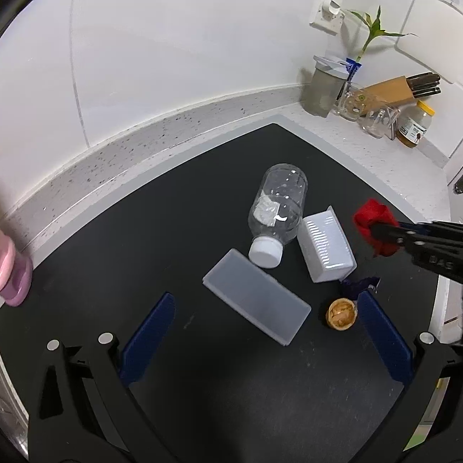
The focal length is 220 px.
length of the white plastic tub at x=325, y=245:
0.08 m
Euclidean distance the crumpled dark blue wrapper at x=354, y=286 to the white plastic tub at x=325, y=245:
0.06 m
depth to the knife block at x=393, y=93:
0.47 m
measured depth of the crumpled dark blue wrapper at x=354, y=286:
0.22 m
dist the knife block at x=393, y=93 to the flat translucent lid at x=258, y=303:
0.68 m
